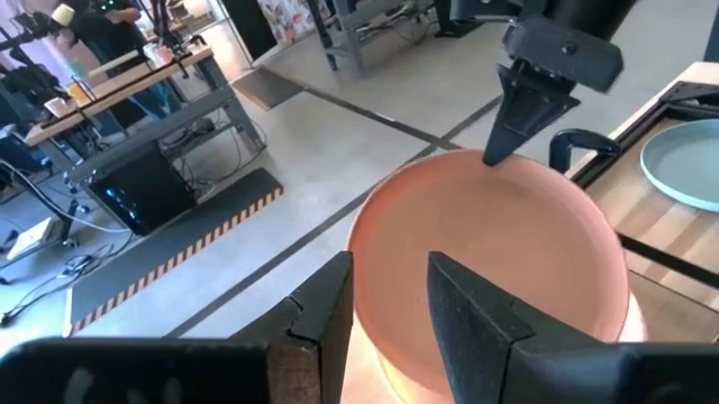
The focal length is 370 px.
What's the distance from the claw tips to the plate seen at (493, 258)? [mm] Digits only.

185

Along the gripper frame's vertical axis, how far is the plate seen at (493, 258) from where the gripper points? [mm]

down 75

